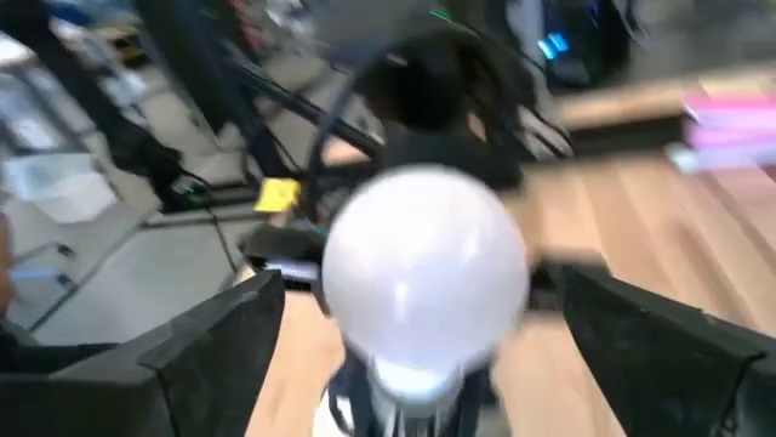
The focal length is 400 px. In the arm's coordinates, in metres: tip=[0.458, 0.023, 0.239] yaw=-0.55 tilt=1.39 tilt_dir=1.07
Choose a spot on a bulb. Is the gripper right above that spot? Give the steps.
Bulb: pixel (423, 273)
Where the gripper would land: (426, 287)
Error right in the image: about 0.001 m
Error up in the image: about -0.003 m
Image right, in the arm's axes = (cos(yaw), sin(yaw)) = (cos(-0.55), sin(-0.55)) = (0.853, -0.523)
Image up, in the arm's axes = (-sin(yaw), cos(yaw)) = (0.523, 0.853)
Move = error right * image right + error up * image up = 0.001 * (0.853, -0.523) + (-0.003) * (0.523, 0.853) = (-0.001, -0.003) m
Goal = tip + move = (0.458, 0.023) + (-0.001, -0.003) = (0.457, 0.020) m
Distance to move = sqrt((-0.001)^2 + (-0.003)^2) = 0.003 m
Lined up (within 0.02 m)? 0.003 < 0.02, so yes
